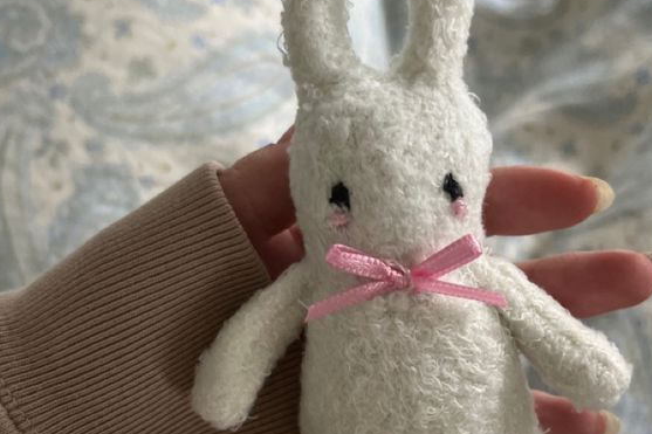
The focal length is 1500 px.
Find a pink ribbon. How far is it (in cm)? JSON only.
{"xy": [403, 276], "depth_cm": 32.3}
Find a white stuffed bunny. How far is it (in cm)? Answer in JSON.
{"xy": [410, 322], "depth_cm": 32.5}
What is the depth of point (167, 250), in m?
0.359
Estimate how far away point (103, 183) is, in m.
0.482
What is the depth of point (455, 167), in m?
0.325
